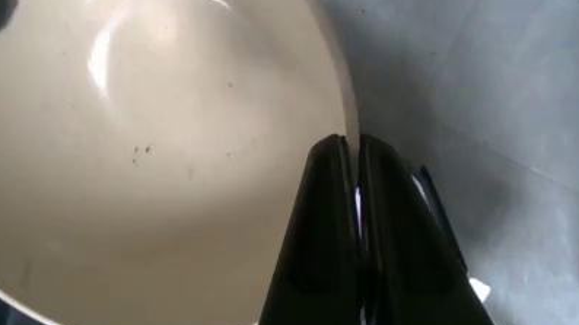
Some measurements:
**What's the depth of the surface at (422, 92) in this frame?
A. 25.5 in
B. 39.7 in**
A

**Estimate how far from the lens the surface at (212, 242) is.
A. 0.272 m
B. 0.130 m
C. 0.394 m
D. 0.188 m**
D

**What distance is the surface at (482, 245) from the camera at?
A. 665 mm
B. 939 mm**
A

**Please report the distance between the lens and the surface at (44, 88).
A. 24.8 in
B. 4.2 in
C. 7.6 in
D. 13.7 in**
C

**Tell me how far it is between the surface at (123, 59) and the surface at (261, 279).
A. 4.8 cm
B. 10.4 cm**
B

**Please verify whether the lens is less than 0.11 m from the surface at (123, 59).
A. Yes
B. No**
B

